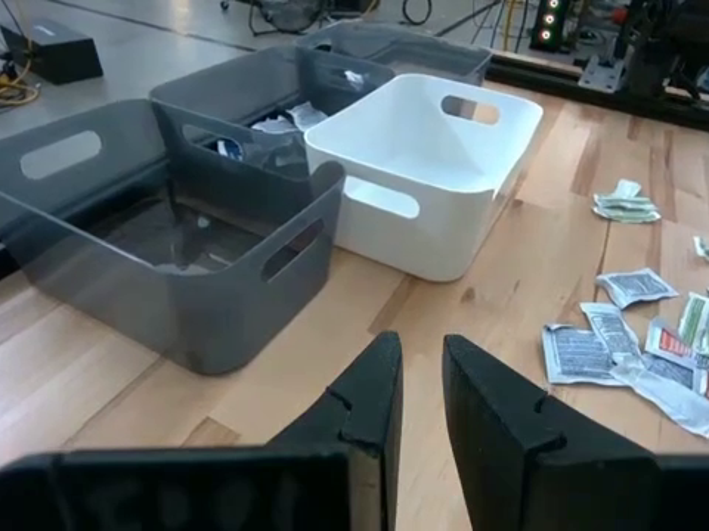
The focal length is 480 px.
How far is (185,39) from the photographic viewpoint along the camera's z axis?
11.724 feet

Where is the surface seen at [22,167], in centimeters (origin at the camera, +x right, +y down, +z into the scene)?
(-22.0, -6.5, 33.0)

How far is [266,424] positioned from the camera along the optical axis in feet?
0.861

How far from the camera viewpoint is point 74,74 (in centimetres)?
292.7

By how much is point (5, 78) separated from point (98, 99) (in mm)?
618

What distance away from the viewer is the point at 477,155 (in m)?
0.475

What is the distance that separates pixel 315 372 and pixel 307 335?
0.029 meters

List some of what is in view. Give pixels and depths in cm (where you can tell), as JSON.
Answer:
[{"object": "grey bin", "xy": [148, 229], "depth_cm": 39.2}, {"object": "white bin", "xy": [414, 168]}]

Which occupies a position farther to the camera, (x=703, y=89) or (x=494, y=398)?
(x=703, y=89)

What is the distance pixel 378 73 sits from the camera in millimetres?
508

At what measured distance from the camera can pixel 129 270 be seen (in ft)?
0.826

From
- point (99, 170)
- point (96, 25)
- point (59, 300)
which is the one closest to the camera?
point (59, 300)

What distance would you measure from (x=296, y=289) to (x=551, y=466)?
0.262 m

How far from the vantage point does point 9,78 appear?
2.881m

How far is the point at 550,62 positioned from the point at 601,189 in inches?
15.41

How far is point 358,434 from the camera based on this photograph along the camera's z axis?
2.47 inches

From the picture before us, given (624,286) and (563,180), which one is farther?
(563,180)

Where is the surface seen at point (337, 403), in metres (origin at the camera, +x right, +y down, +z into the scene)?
(-0.002, 0.021, 0.072)
